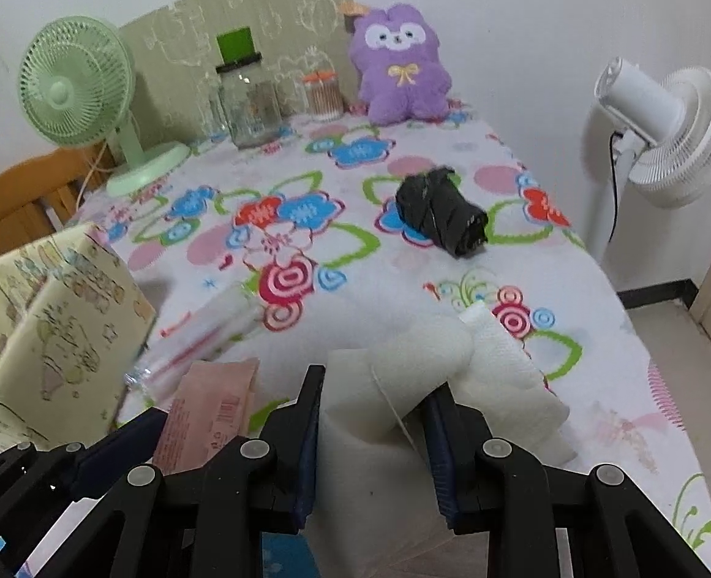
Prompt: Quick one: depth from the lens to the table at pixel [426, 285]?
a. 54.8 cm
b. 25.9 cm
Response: b

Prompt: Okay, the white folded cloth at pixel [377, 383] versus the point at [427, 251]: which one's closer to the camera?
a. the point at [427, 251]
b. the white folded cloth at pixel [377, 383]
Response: b

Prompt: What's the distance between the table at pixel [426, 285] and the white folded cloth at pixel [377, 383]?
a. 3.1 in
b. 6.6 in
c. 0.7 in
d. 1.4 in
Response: b

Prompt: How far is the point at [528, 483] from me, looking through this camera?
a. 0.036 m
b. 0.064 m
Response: b

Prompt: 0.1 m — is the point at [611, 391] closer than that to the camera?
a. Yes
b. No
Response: b

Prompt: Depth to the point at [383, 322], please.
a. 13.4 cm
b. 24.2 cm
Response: b

